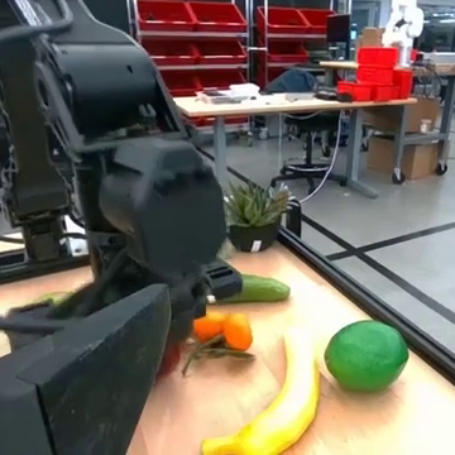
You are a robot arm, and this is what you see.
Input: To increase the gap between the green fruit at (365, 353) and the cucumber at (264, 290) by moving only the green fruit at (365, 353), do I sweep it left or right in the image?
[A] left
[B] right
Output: B
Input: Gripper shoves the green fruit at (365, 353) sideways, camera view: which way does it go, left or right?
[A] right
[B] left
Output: A
